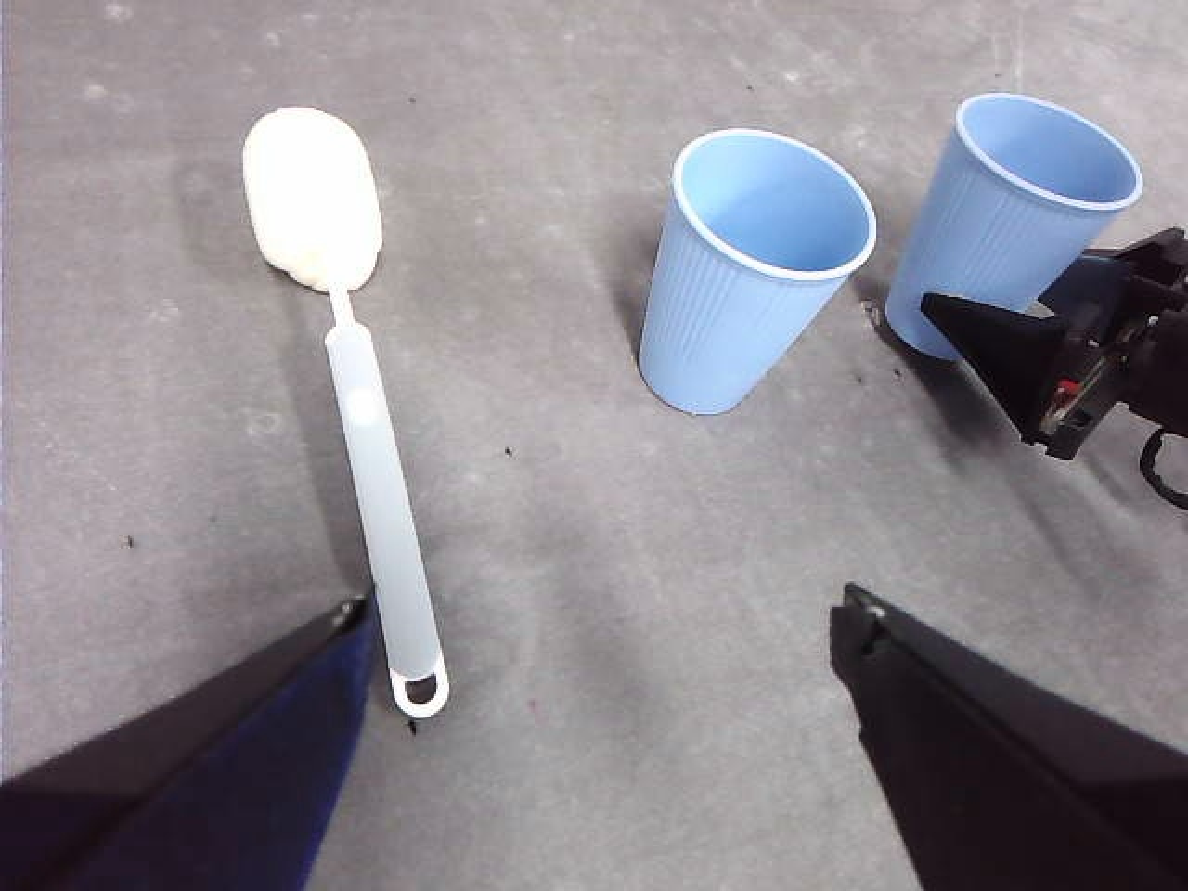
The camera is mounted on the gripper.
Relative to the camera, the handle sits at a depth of three hundred nineteen millimetres.
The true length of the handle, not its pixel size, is one hundred sixty-one millimetres.
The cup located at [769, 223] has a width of seventy-one millimetres.
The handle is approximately eighteen millimetres in width.
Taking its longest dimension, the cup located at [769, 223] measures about one hundred thirteen millimetres.
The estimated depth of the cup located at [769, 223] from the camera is three hundred sixty-seven millimetres.
